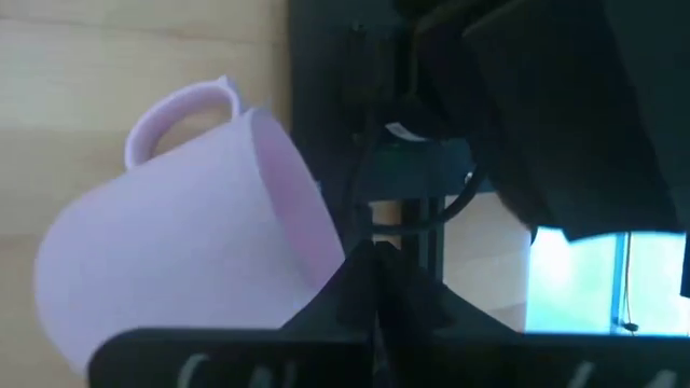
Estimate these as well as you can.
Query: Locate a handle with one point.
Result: [178, 116]
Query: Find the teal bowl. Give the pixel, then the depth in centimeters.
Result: I can't answer that: there isn't a teal bowl in the photo.
